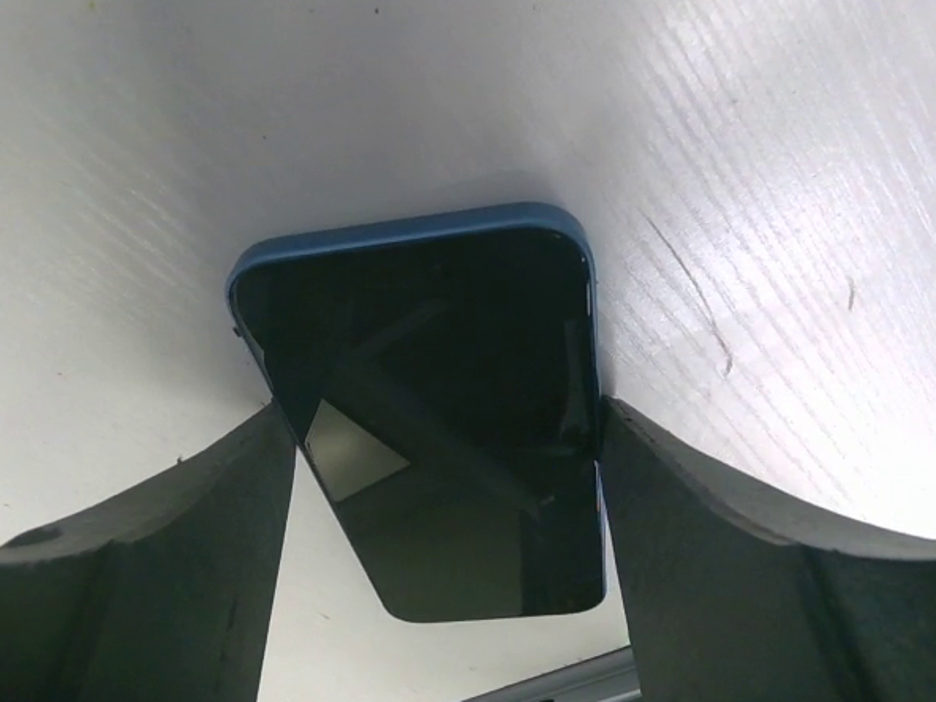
**Can you tell how far the phone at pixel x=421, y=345 is from the camera? Report lengths in cm. Leave out the unit.**
12.6

**How far sideways must you move the gripper to be aligned with the phone? Report lengths in cm. Leave out the unit. Use signs: + is left.**
0.5

